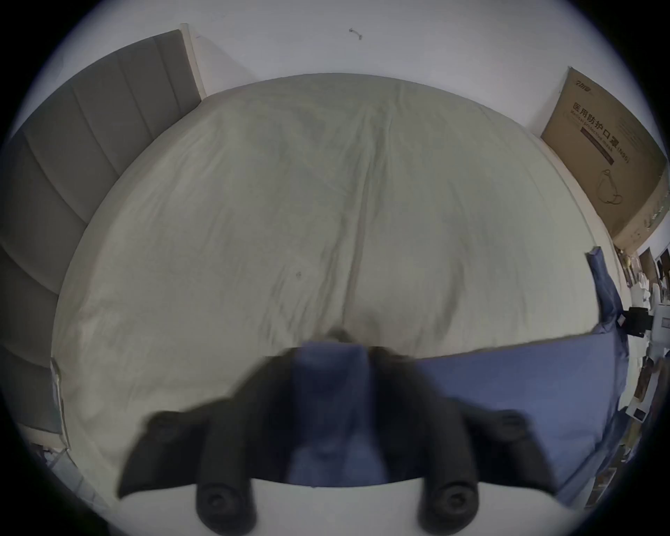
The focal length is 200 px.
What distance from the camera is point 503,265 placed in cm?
12.9

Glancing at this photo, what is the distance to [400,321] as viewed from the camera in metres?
0.113

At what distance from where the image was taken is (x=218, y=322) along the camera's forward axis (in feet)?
0.363

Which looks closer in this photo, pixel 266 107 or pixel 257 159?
pixel 257 159

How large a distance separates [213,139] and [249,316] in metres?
0.288

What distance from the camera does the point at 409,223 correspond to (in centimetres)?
14.4

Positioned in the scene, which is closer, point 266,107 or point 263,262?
point 263,262

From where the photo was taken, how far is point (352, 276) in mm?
125

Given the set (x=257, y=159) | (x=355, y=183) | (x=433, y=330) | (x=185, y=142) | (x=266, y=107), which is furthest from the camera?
(x=266, y=107)

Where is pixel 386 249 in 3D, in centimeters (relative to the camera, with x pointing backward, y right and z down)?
(-13.3, 3.5, -1.4)

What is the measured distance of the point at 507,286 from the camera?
0.397 ft

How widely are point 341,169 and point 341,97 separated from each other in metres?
0.262

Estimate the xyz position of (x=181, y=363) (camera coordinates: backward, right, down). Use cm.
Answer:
(-9.7, -10.3, 6.4)

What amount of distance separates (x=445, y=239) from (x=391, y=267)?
0.177 ft

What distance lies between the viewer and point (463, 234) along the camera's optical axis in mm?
141

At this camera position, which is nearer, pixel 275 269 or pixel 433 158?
pixel 275 269

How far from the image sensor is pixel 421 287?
0.122 meters

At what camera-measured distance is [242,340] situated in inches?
4.20

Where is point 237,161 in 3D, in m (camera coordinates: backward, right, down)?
(-0.186, -0.111, -0.121)

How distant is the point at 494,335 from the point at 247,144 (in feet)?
1.040

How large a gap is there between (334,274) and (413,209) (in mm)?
86

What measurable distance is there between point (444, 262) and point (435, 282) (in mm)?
19

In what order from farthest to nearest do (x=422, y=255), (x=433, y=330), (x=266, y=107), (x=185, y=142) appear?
1. (x=266, y=107)
2. (x=185, y=142)
3. (x=422, y=255)
4. (x=433, y=330)
